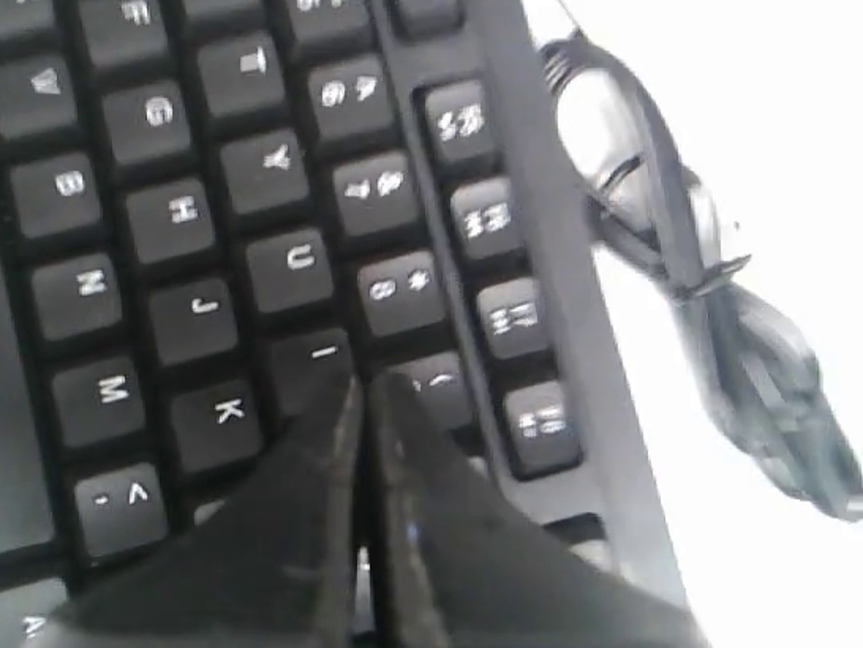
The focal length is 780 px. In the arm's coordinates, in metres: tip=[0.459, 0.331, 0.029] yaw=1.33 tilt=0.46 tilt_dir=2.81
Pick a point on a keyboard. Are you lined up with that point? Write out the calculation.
Keyboard: at (196, 162)
Where the gripper would land: (357, 451)
Gap right in the image ≈ -0.031 m
Gap up in the image ≈ 0.052 m
Image right, in the arm's axes = (cos(yaw), sin(yaw)) = (cos(1.33), sin(1.33)) = (0.238, 0.971)
Image up, in the arm's axes = (-sin(yaw), cos(yaw)) = (-0.971, 0.238)
Move = gap right * image right + gap up * image up = -0.031 * (0.238, 0.971) + 0.052 * (-0.971, 0.238) = (-0.058, -0.018) m
Goal = tip + move = (0.459, 0.331) + (-0.058, -0.018) = (0.401, 0.313) m
Length of the move = sqrt((-0.058)^2 + (-0.018)^2) = 0.061 m
Lined up (within 0.02 m)? 0.061 >= 0.02, so no
